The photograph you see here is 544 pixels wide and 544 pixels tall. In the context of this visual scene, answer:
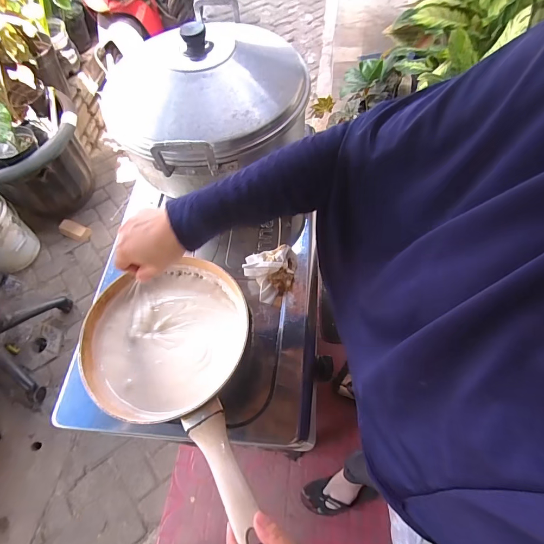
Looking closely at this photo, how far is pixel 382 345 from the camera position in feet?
1.07

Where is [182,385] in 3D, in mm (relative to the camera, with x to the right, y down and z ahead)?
(-124, 156, 474)

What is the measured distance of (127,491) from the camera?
118.9 centimetres

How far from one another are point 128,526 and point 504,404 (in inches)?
53.56

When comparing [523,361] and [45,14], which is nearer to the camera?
[523,361]

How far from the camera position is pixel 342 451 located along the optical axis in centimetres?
113.4

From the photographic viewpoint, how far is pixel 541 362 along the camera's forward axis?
0.18 meters

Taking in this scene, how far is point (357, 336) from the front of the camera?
394 mm

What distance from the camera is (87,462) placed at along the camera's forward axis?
1234mm

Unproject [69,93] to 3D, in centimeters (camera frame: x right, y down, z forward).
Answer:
(-107.3, -94.7, 182.2)

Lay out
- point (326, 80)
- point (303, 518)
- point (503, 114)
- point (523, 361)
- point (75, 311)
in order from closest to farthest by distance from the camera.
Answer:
point (523, 361) < point (503, 114) < point (303, 518) < point (75, 311) < point (326, 80)

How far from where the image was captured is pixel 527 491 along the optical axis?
0.559 feet

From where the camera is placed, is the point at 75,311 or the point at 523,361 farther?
the point at 75,311

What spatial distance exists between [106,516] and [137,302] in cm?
105.9

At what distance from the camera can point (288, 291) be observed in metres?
0.59

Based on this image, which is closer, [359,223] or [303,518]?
[359,223]

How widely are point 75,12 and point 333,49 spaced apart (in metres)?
1.53

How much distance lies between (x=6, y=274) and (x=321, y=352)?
159.7cm

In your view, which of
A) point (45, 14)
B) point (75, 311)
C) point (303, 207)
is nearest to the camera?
point (303, 207)

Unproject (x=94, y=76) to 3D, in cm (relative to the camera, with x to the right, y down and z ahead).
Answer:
(-103.9, -114.4, 200.6)

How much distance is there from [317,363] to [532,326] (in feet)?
1.48

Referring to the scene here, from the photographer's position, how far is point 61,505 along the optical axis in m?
1.18

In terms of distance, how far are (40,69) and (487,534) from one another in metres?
2.12
